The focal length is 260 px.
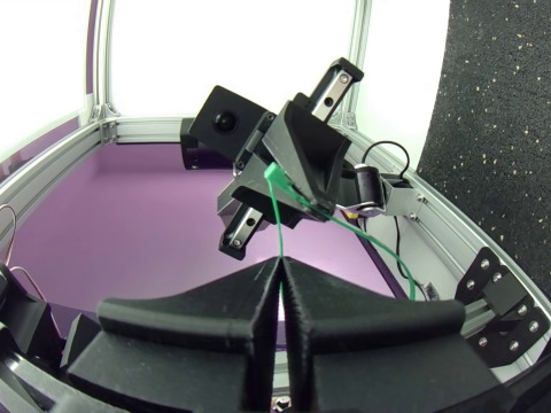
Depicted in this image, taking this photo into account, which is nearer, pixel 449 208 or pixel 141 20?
pixel 449 208

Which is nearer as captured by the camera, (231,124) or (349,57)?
(231,124)

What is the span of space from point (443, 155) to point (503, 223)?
167 millimetres

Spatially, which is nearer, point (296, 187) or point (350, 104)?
point (296, 187)

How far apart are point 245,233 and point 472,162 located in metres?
0.355

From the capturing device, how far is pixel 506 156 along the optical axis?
0.245 meters

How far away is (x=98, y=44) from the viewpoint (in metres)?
0.498

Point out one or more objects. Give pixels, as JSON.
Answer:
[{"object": "tie", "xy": [273, 173]}]

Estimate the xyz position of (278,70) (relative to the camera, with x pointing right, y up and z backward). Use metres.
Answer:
(0.006, 0.388, -0.675)

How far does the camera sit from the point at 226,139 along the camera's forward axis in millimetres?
186

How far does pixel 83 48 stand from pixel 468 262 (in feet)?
3.144

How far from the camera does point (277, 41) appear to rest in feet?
2.058

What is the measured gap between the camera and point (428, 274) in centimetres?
42.0

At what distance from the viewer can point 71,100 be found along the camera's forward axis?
0.485 m

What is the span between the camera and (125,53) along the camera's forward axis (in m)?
0.566

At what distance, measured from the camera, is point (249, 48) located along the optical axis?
62.9 centimetres

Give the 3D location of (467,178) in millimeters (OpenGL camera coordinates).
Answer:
(299, 40, -325)

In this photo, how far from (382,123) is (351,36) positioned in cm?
30.0
